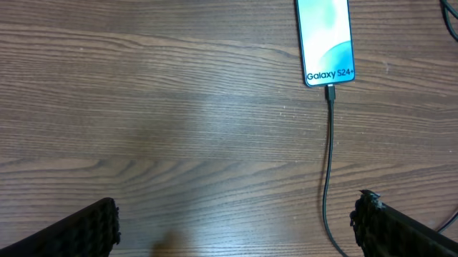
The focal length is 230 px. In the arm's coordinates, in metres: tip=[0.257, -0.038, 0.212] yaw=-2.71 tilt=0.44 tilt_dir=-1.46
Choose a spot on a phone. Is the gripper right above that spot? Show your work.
Phone: at (323, 14)
Where the gripper would land: (204, 147)
Error right in the image ≈ 0.162 m
Error up in the image ≈ 0.185 m
Image right, in the arm's axes = (cos(yaw), sin(yaw)) = (cos(-2.71), sin(-2.71)) = (-0.908, -0.418)
Image up, in the arm's axes = (-sin(yaw), cos(yaw)) = (0.418, -0.908)
Move = error right × image right + error up × image up = 0.162 × (-0.908, -0.418) + 0.185 × (0.418, -0.908) = (-0.070, -0.236) m
New position = tip + move = (0.257, -0.038) + (-0.070, -0.236) = (0.187, -0.274) m
Length of the move = √((-0.070)² + (-0.236)²) = 0.246 m
Lined up (within 0.02 m)? 0.246 ≥ 0.02, so no
